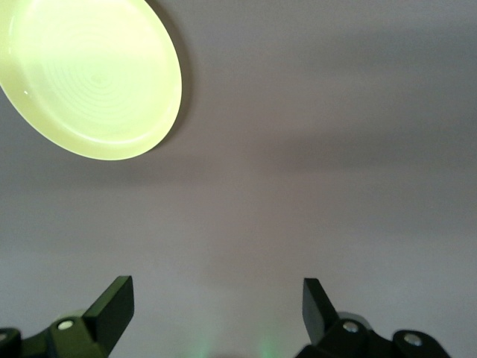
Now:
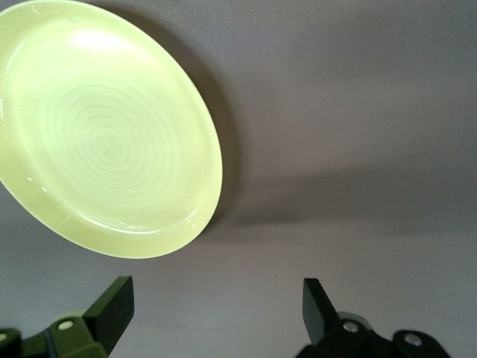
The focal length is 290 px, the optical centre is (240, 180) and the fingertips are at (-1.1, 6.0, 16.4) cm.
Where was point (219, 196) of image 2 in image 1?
[176, 117]
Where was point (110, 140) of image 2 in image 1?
[98, 67]
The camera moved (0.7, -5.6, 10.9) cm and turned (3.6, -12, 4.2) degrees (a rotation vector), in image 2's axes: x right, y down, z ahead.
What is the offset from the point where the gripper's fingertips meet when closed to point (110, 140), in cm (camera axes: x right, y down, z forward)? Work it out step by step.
In image 1: (98, 67)
Lens distortion: small
Corrected for the turn = (98, 67) rotated by (-3.6, 12, -4.2) degrees = (163, 103)
Shift in x = 163 - 110 = 53 px
Pixels from centre = 163 - 240 = -77 px
Depth = (focal length × move right - pixels from centre × move ahead) / shift = (290 × 0.7 - (-77) × 10.9) / 53 = (203 - (-839.3)) / 53 = 1042.3 / 53 = 19.7 cm
Right of the camera = (x - centre x) × depth / focal length = (110 - 240) × 19.7 / 290 = -8.8 cm
Down from the camera = (y - centre y) × depth / focal length = (140 - 180) × 19.7 / 290 = -2.7 cm
Offset = (right, down, depth) - fingertips = (-8.8, -2.7, 19.7) - (-1.1, 6.0, 16.4) = (-7.7, -8.7, 3.3) cm
Would closing now pinch that exact spot? no
